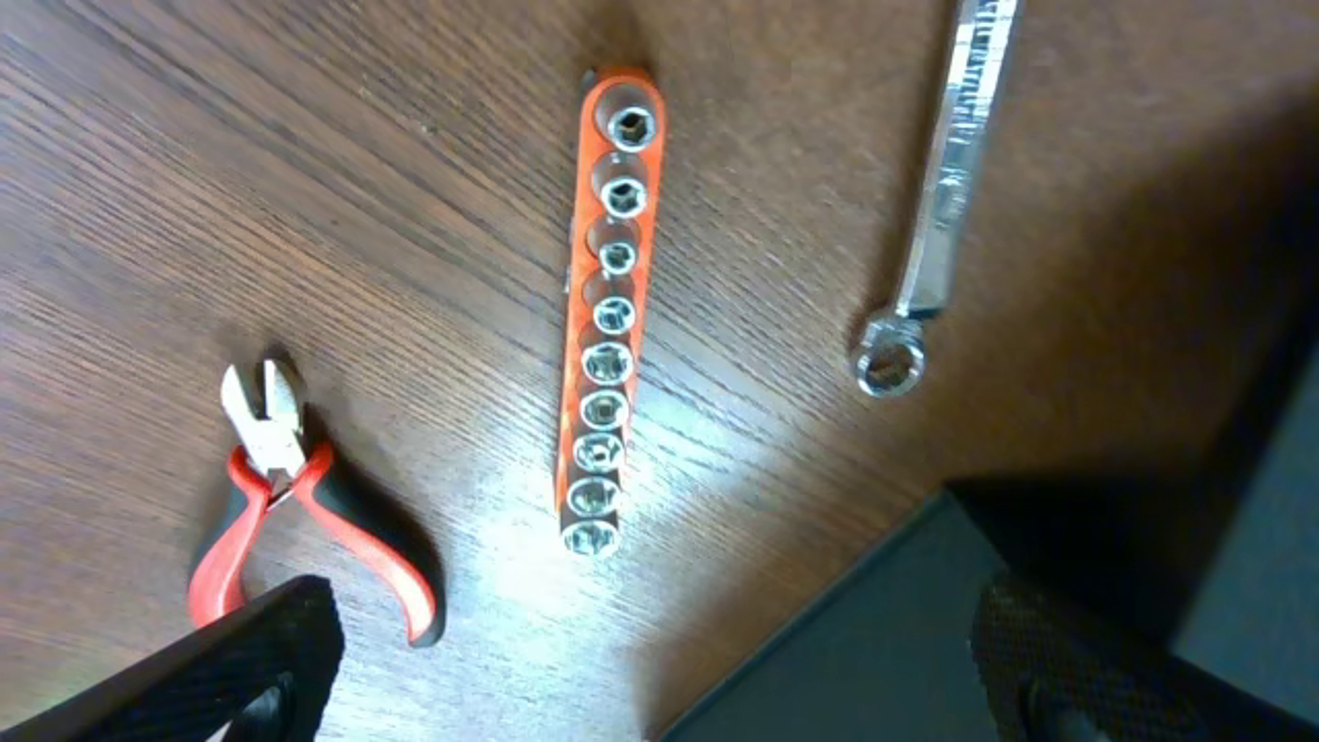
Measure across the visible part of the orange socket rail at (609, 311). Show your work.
Physical span ≈ 1.7 cm
Edges: (567, 309), (643, 314)
Span in the image = √((643 - 567)² + (314 - 309)²) = 76 px
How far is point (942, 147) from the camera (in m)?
0.140
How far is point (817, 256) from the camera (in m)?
0.164
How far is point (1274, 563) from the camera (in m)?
0.157
